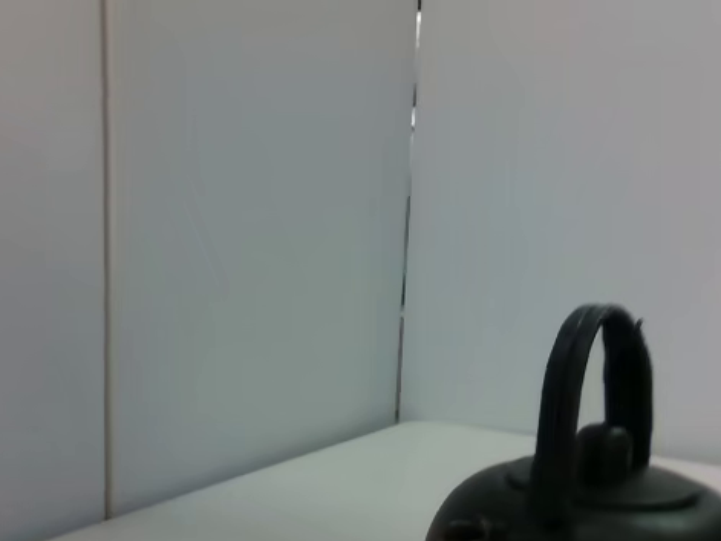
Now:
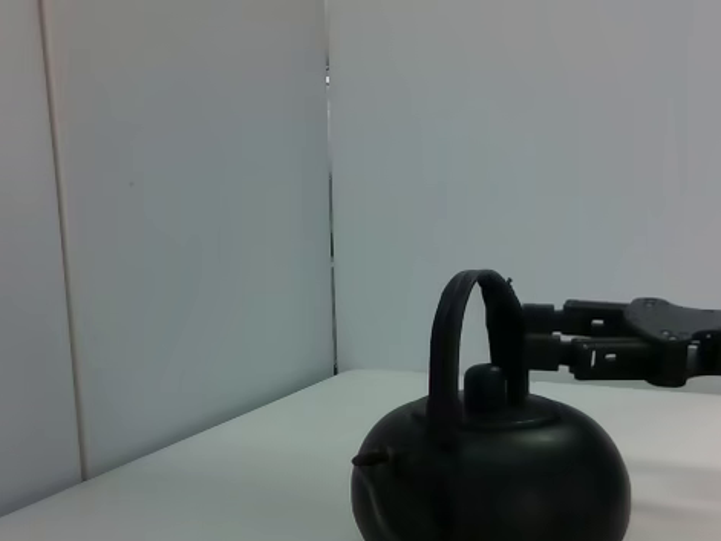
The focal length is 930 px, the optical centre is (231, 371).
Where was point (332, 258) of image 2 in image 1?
[404, 296]
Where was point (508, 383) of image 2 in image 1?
[633, 451]
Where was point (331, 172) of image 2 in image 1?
[409, 202]
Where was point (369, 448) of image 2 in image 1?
[456, 518]
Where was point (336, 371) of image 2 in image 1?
[397, 420]
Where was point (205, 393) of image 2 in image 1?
[253, 432]
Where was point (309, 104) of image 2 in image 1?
[392, 126]
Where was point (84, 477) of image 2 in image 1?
[108, 514]
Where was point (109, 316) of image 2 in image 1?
[152, 337]
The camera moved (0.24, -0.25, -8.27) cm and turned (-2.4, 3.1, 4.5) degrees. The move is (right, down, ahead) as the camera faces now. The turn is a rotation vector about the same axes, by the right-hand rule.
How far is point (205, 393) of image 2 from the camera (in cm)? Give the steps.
In image 1: (253, 432)
Lens distortion: small
Without the rotation = (253, 432) rotated by (2.4, -3.1, -4.5) degrees = (206, 393)
Shift in x = 206 − 205 = 1 px, too small to triangulate
Depth ≈ 81.3 cm
